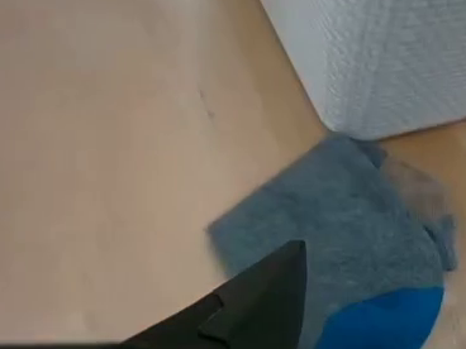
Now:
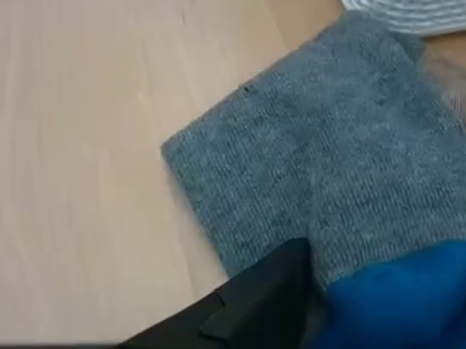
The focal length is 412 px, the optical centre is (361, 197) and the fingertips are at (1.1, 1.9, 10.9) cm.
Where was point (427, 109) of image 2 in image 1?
[386, 200]
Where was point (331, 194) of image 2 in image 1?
[322, 256]
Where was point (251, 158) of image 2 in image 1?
[267, 233]
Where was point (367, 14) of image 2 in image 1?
[342, 133]
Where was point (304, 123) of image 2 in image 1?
[303, 210]
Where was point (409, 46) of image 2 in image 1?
[373, 156]
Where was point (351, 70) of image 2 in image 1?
[334, 174]
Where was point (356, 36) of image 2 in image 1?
[336, 151]
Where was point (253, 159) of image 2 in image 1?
[269, 234]
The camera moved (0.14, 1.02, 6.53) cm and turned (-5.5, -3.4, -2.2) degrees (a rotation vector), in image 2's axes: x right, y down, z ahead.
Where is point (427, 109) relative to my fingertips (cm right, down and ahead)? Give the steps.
Match in image 1: (386, 200)
Lens distortion: small
Without the rotation = (386, 200) rotated by (5.5, 3.4, 2.2) degrees = (411, 162)
Shift in y = 162 − 109 = 53 px
Pixels from centre = 162 − 197 = -35 px
Depth = (focal length × move down − pixels from centre × move ahead) ÷ shift = (412 × 1.02 − (-35) × 6.53) ÷ 53 = (420.24 − (-228.55)) ÷ 53 = 648.79 ÷ 53 = 12.2 cm
Right of the camera = (x − centre x) × depth ÷ focal length = (427 − 361) × 12.2 ÷ 412 = 2.0 cm
Down from the camera = (y − centre y) × depth ÷ focal length = (109 − 197) × 12.2 ÷ 412 = -2.6 cm
From the fingertips = (right, down, depth) − fingertips = (2.0, -2.6, 12.2) − (1.1, 1.9, 10.9) = (0.9, -4.5, 1.3) cm
Would the fingertips close on that exact spot? no
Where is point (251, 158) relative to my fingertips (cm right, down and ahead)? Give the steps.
Match in image 1: (267, 233)
Lens distortion: small
Without the rotation = (267, 233) rotated by (5.5, 3.4, 2.2) degrees = (292, 190)
Shift in x = 292 − 251 = 41 px
Pixels from centre = 292 − 361 = -69 px
Depth = (focal length × move right − pixels from centre × move ahead) ÷ shift = (412 × 0.14 − (-69) × 6.53) ÷ 41 = (57.68 − (-450.57)) ÷ 41 = 508.25 ÷ 41 = 12.4 cm
Right of the camera = (x − centre x) × depth ÷ focal length = (251 − 361) × 12.4 ÷ 412 = -3.3 cm
Down from the camera = (y − centre y) × depth ÷ focal length = (158 − 197) × 12.4 ÷ 412 = -1.2 cm
From the fingertips = (right, down, depth) − fingertips = (-3.3, -1.2, 12.4) − (1.1, 1.9, 10.9) = (-4.4, -3.1, 1.5) cm
Would the fingertips close on that exact spot? no
